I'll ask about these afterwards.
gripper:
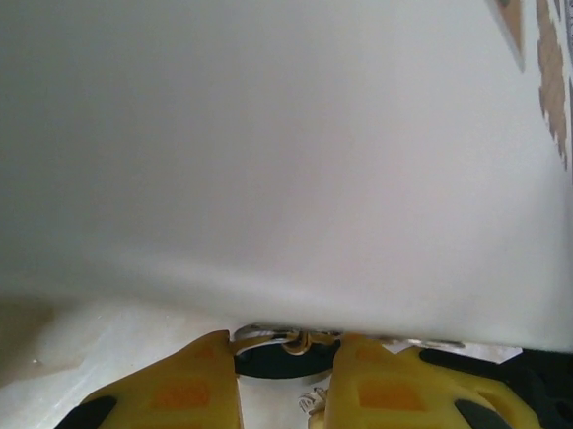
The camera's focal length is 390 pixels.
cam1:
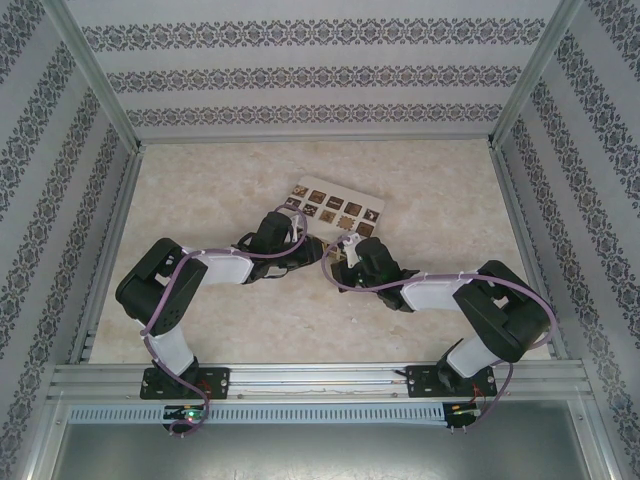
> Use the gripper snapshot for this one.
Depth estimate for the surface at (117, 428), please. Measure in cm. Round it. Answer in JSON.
{"value_cm": 6}
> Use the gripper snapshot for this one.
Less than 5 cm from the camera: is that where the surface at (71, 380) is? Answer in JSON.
{"value": false}
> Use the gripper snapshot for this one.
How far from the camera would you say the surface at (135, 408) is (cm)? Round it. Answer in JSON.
{"value_cm": 6}
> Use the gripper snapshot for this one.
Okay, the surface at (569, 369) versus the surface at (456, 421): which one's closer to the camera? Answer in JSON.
{"value": "surface at (456, 421)"}
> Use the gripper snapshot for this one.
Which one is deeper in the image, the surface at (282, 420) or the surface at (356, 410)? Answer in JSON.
{"value": "surface at (282, 420)"}
